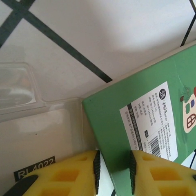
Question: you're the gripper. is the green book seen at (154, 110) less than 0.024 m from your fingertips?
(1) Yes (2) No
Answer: (2)

